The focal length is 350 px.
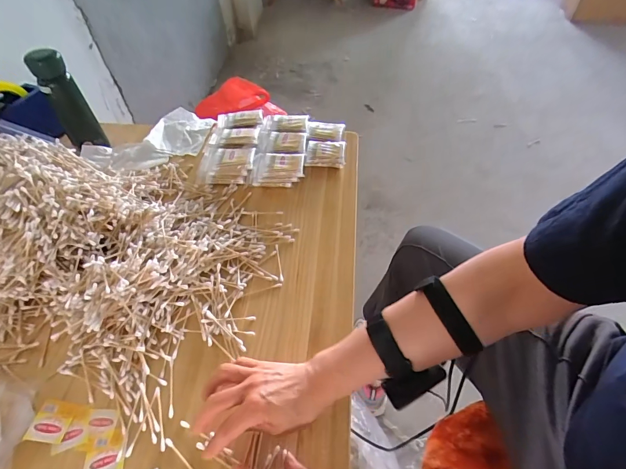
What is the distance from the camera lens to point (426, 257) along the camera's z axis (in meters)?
0.599

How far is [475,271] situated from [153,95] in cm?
133.0

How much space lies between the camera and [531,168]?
1.426m

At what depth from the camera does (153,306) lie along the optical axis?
19.57 inches

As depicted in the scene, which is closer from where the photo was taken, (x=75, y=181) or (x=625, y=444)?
(x=625, y=444)

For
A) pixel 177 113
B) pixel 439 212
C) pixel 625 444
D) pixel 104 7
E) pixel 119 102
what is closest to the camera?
pixel 625 444

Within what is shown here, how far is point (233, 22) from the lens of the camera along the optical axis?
1688 mm

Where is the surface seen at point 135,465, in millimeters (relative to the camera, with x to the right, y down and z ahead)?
(-199, 261, 394)

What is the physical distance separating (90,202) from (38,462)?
0.328 m

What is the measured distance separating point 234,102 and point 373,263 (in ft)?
2.654

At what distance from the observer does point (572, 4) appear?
199.2 centimetres

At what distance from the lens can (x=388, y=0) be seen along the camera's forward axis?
1699mm

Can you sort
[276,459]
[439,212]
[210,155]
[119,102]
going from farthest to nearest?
[439,212] > [119,102] > [210,155] > [276,459]

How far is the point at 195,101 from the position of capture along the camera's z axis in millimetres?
1572

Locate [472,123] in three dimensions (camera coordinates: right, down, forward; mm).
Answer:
(662, -462, 1455)

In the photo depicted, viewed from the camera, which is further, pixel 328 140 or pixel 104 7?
pixel 104 7

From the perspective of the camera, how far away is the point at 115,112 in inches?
46.13

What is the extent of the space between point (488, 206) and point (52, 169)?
54.47 inches

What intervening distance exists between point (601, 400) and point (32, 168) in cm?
75.6

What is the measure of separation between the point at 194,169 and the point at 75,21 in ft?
2.297

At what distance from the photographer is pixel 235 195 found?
2.178ft

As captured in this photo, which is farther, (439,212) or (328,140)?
(439,212)

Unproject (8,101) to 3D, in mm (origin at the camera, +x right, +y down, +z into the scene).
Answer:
(-620, -272, 713)
